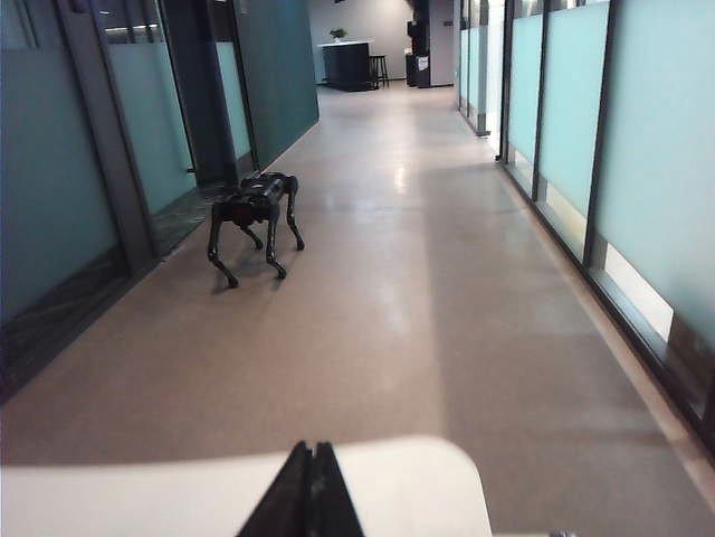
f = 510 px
(1) Compare the depth of the surface at (380, 25) and the surface at (466, 64). Which is farther?
[1] the surface at (380, 25)
[2] the surface at (466, 64)
Solution: [1] the surface at (380, 25)
(2) Compare the depth of the surface at (99, 95) and the surface at (320, 368). Which is farther?
[1] the surface at (320, 368)
[2] the surface at (99, 95)
Solution: [2] the surface at (99, 95)
(3) Compare the depth of the surface at (55, 292) and the surface at (646, 495). Which is farther?
[1] the surface at (646, 495)
[2] the surface at (55, 292)
Solution: [2] the surface at (55, 292)
(4) Is the surface at (222, 181) less than 200 cm out from the lens?
[1] No
[2] Yes
Solution: [1] No
(5) What's the length of the vector from the surface at (320, 368) to the surface at (99, 95)?
[1] 43 cm
[2] 22 cm
[3] 169 cm
[4] 85 cm
Solution: [3] 169 cm
(6) Distance, the surface at (466, 64) to the surface at (646, 495)?
[1] 554 cm
[2] 267 cm
Solution: [1] 554 cm
